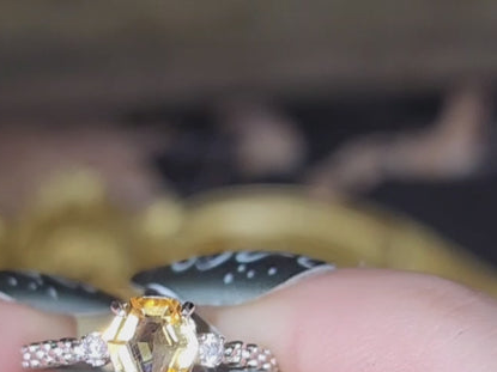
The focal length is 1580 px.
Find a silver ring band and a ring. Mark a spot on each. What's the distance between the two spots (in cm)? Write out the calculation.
Silver ring band: pixel (101, 355), depth ≈ 12.3 cm
Ring: pixel (151, 353), depth ≈ 12.2 cm
Difference across the image ≈ 0.4 cm
Depth difference = 12.3 - 12.2 = 0.1 cm
Total distance = √(difference across the image² + depth difference²) = √(0.4² + 0.1²) = 0.4 cm
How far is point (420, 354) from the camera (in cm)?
12.2
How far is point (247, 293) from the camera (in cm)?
13.0
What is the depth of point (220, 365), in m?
0.124
